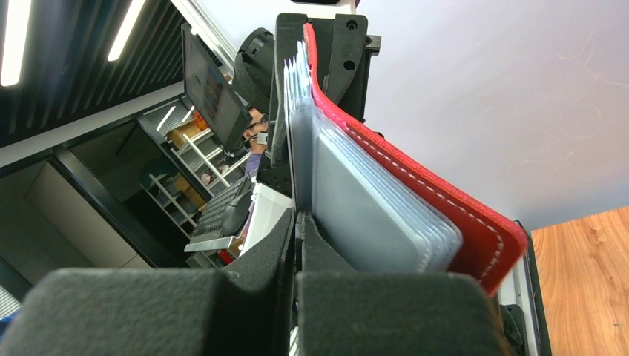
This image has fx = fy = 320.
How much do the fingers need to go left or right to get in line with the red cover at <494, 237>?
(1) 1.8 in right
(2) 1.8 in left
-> (1) 1.8 in right
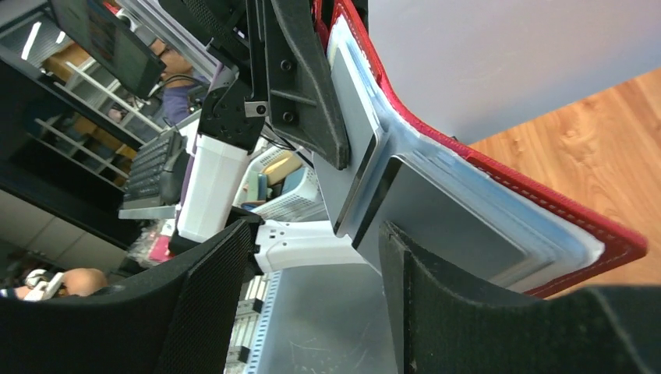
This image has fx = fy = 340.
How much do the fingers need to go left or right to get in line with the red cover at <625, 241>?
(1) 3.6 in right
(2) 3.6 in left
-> (1) 3.6 in right
